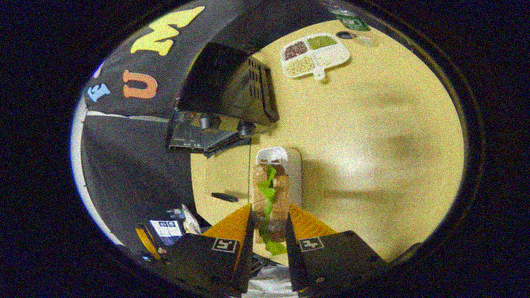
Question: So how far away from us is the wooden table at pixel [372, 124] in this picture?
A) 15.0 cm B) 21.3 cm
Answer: A) 15.0 cm

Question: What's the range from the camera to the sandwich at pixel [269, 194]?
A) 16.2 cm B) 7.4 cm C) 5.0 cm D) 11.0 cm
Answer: D) 11.0 cm

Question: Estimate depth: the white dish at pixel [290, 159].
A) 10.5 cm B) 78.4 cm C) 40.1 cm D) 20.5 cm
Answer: D) 20.5 cm

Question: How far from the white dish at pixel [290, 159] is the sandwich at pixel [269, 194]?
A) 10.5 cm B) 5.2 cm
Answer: A) 10.5 cm

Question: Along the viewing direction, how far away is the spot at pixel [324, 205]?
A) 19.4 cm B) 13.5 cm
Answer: A) 19.4 cm

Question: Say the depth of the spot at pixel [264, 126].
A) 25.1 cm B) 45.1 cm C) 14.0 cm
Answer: A) 25.1 cm

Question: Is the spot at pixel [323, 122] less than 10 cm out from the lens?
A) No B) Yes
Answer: A) No

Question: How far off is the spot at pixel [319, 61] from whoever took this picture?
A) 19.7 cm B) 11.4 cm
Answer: A) 19.7 cm

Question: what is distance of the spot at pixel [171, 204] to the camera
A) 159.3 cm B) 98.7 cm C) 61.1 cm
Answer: B) 98.7 cm

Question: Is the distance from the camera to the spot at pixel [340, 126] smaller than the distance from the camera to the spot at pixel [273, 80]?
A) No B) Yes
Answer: B) Yes

